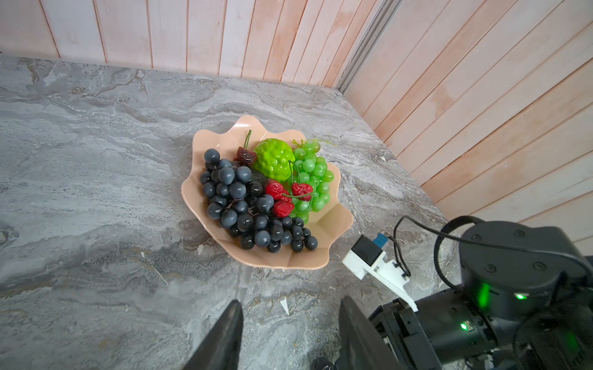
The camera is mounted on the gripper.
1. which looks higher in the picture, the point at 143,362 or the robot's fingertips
the robot's fingertips
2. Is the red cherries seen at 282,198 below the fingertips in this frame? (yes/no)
no
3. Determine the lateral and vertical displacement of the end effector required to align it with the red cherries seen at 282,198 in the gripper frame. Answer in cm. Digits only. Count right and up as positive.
-0.9, -5.0
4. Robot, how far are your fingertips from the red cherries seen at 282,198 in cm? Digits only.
19.6
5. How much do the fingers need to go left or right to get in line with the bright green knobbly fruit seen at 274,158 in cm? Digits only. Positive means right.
-2.1
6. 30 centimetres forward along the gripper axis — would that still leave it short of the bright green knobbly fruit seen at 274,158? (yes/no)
no
